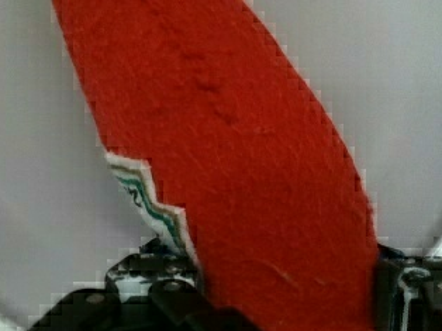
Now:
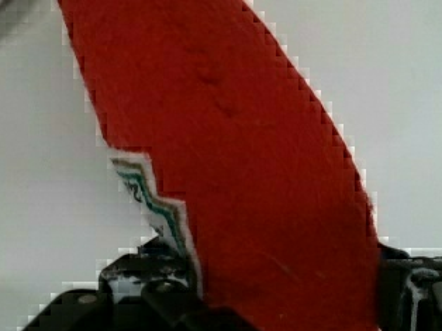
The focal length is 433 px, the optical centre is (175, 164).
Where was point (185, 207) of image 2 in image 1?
moved
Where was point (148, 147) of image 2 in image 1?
moved
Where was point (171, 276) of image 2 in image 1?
on the gripper
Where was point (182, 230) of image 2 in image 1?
moved
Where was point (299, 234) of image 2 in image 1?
moved
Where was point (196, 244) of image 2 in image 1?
moved
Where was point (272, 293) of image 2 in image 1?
moved
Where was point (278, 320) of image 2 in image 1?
moved
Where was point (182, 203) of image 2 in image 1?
moved
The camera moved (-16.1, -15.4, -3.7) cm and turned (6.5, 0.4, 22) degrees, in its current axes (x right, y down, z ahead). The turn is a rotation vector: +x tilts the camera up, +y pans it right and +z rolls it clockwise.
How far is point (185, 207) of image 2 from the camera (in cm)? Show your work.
Same point in image 1: it moved, so can't triangulate
Estimated depth ≈ 12.6 cm
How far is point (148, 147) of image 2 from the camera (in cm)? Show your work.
Same point in image 1: it moved, so can't triangulate
Estimated depth ≈ 12.6 cm
